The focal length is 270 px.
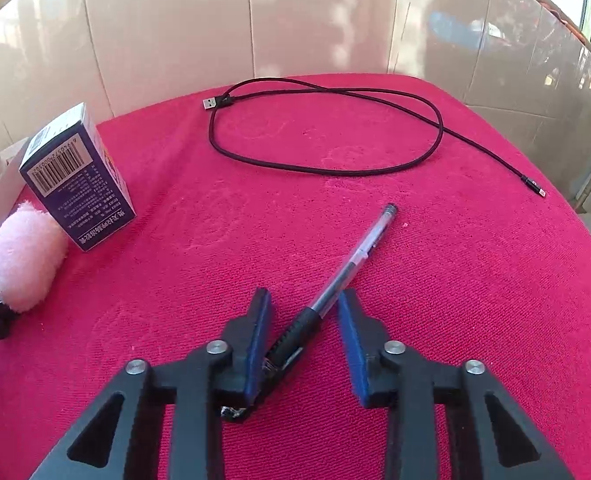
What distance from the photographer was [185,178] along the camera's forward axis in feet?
0.613

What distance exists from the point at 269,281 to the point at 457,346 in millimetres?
101

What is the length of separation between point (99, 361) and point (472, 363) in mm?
167

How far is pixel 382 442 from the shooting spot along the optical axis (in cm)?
8.7

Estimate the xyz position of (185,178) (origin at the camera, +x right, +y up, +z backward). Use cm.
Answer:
(-8.2, 4.6, -18.8)

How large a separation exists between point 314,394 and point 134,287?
11.1 cm

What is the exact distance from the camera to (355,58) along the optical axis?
308 millimetres

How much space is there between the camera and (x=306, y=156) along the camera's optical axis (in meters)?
0.197

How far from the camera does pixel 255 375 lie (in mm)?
77

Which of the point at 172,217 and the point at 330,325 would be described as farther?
the point at 172,217

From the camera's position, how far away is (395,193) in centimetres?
17.2

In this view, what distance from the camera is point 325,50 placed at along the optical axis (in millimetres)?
291

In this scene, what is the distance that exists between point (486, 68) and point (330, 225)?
0.496 metres

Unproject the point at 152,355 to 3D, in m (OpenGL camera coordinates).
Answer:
(-0.071, -0.057, -0.112)

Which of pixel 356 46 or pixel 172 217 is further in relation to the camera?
pixel 356 46

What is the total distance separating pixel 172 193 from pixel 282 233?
88 millimetres

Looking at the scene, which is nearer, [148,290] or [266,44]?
[148,290]

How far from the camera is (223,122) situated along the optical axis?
0.769 ft

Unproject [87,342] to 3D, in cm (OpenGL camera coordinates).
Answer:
(-11.7, -5.8, -11.2)

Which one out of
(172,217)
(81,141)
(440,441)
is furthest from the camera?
(172,217)

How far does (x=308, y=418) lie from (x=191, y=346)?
2.47 inches

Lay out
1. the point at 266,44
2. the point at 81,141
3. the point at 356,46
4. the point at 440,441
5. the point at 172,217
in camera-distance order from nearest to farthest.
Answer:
the point at 440,441 → the point at 81,141 → the point at 172,217 → the point at 266,44 → the point at 356,46

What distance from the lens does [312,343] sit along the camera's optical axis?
0.117 metres
